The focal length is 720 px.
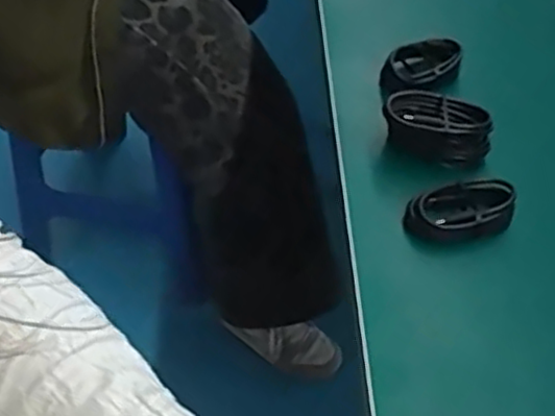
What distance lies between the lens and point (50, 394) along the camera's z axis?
1.095 feet

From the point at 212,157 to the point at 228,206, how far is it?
4.35 inches

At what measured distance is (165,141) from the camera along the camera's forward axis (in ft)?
3.133

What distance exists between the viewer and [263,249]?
3.388 ft

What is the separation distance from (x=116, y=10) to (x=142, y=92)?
0.101 m

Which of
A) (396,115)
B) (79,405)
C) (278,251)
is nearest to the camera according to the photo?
(79,405)

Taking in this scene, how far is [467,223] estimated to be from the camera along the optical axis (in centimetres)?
46.3

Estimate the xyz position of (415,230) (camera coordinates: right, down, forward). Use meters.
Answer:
(0.092, 0.015, 0.478)

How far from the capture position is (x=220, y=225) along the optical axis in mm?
1040

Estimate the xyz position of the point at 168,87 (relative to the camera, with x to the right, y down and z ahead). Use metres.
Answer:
(-0.132, -0.147, 0.894)

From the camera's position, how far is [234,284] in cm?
109.9

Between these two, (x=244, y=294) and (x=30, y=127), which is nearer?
(x=30, y=127)

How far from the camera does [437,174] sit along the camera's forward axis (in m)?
0.518

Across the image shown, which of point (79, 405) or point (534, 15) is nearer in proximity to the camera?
point (79, 405)

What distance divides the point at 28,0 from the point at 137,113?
0.181 meters

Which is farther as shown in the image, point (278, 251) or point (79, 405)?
point (278, 251)

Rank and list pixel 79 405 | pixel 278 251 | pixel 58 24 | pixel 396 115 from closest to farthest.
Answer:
pixel 79 405
pixel 396 115
pixel 58 24
pixel 278 251

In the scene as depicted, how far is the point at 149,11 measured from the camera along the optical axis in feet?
2.849

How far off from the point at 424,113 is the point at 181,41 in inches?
17.73

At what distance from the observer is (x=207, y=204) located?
40.42 inches

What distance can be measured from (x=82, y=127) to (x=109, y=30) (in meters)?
0.124

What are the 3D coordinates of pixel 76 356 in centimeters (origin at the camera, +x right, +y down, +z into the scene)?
(-9.4, 6.9, 34.3)

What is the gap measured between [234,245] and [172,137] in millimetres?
191
